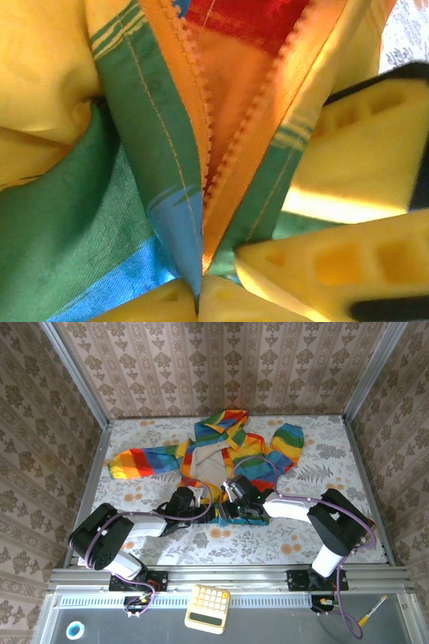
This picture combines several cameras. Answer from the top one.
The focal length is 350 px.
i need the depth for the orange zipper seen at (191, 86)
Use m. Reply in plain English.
From the viewpoint of this photo, the orange zipper seen at (191, 86) is 0.095 meters away.

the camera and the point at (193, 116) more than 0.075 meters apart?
yes

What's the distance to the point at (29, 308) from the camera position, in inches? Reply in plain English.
The point at (29, 308) has a depth from the camera of 3.2 inches.

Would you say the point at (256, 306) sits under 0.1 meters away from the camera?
yes

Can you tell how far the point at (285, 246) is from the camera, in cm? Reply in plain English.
The point at (285, 246) sits 8.9 centimeters from the camera.

